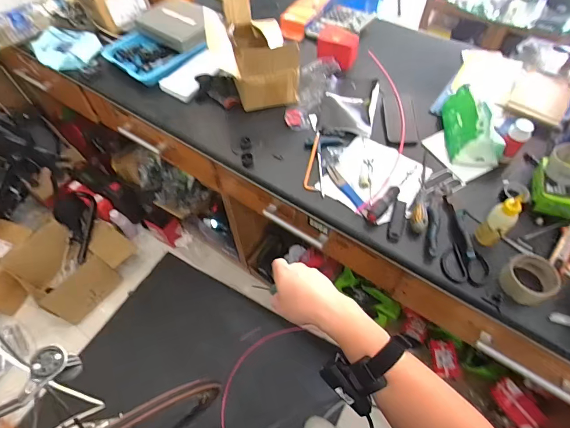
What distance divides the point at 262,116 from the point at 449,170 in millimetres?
495

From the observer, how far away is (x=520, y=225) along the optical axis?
2.351ft

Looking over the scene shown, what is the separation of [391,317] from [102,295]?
1.22 metres

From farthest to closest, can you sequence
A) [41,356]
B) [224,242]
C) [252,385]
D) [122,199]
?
[122,199], [224,242], [252,385], [41,356]

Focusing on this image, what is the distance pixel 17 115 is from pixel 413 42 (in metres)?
1.69

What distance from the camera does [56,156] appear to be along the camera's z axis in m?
1.69

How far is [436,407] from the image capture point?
0.37 metres

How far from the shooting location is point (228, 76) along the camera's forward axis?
1.00 meters

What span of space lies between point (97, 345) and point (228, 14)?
4.347ft

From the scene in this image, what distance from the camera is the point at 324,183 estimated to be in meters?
0.81

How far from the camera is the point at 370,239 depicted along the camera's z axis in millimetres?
769

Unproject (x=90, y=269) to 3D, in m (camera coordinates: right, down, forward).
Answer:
(-0.827, 0.236, 1.514)

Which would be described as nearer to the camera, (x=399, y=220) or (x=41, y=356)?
(x=41, y=356)

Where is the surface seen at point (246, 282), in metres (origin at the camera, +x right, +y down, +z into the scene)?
(-0.168, 0.305, 1.573)

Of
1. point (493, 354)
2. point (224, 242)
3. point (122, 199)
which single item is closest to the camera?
point (493, 354)

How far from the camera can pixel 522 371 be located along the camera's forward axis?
753mm

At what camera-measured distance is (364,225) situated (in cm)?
76.5

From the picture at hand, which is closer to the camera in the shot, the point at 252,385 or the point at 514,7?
the point at 252,385

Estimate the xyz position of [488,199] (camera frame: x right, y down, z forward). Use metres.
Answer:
(0.458, -0.032, 0.802)

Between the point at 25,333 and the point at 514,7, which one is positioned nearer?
the point at 25,333

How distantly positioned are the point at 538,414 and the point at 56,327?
5.979ft

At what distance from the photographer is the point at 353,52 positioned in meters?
1.00

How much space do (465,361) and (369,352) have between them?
1.14 metres
